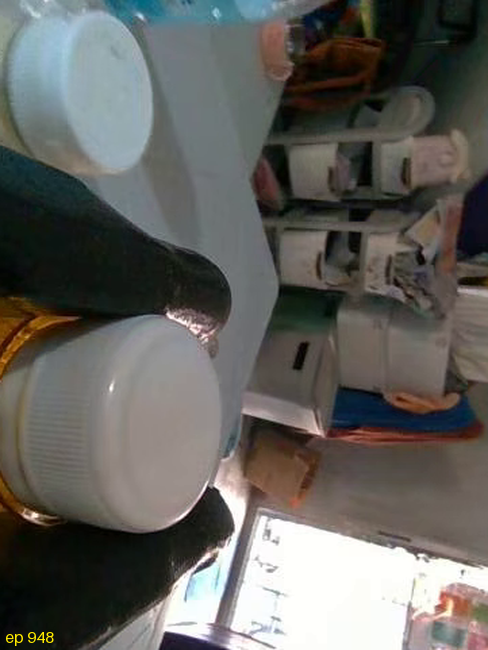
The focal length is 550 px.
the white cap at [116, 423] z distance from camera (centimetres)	6
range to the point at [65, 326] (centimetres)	7
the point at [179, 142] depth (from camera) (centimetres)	46
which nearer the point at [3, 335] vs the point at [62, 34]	point at [3, 335]
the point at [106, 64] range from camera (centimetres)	14
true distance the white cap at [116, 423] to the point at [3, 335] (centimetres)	2
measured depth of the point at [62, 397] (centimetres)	6
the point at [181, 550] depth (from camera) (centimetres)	7
